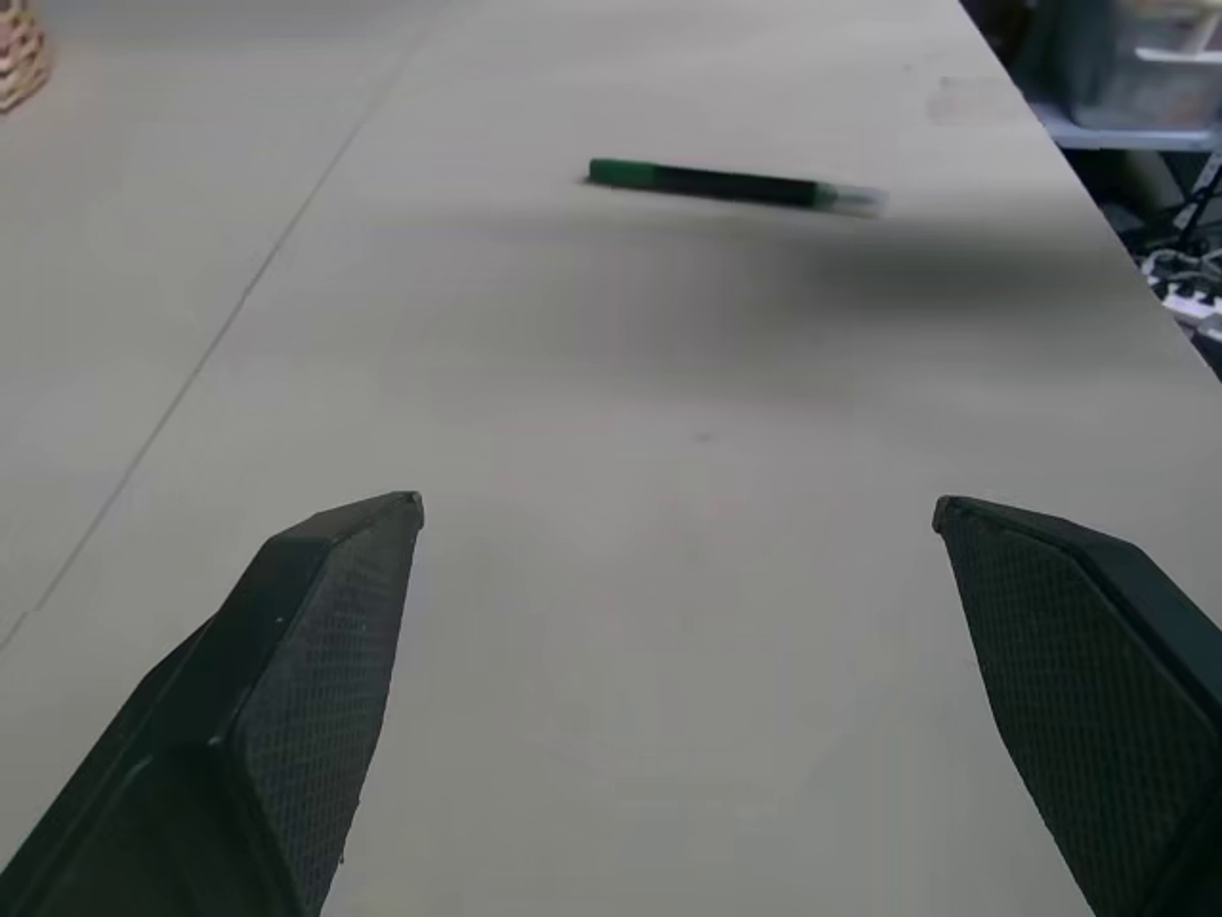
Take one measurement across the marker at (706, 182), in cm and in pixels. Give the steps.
Real size: about 13.8 cm
Edges: (591, 169), (883, 204)
Apparent size = sqrt((883 - 591)^2 + (204 - 169)^2) = 294 px
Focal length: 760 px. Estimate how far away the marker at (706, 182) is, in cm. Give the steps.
Depth = focal length * real size / apparent size = 760 * 13.8 / 294 = 35.7 cm
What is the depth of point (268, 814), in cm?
5.9
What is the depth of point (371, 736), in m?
0.08
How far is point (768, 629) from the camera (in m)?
0.20
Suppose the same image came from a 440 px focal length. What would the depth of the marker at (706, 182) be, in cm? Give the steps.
Depth = focal length * real size / apparent size = 440 * 13.8 / 294 = 20.7 cm
